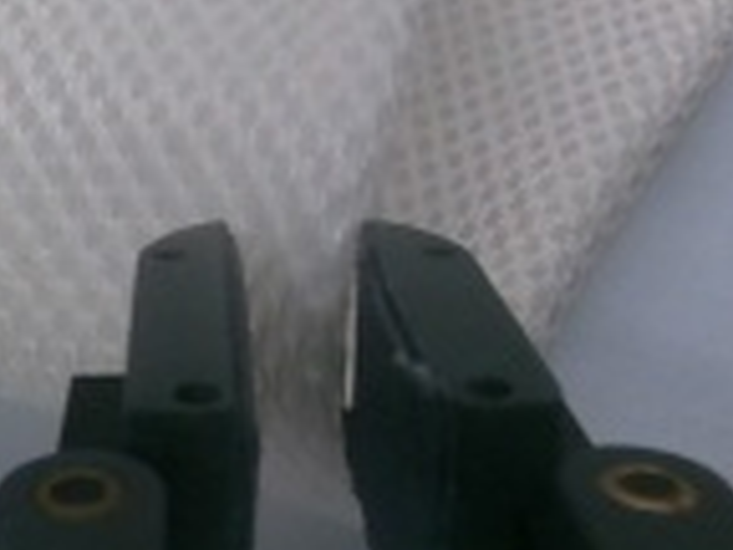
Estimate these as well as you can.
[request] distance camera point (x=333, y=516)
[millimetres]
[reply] 131mm
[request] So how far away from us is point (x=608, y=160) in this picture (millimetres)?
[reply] 166mm
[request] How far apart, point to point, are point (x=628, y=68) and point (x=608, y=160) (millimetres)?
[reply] 18mm
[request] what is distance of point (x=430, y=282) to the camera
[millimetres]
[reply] 95mm
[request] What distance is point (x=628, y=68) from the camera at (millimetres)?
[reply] 174mm
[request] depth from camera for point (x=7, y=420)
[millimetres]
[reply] 140mm
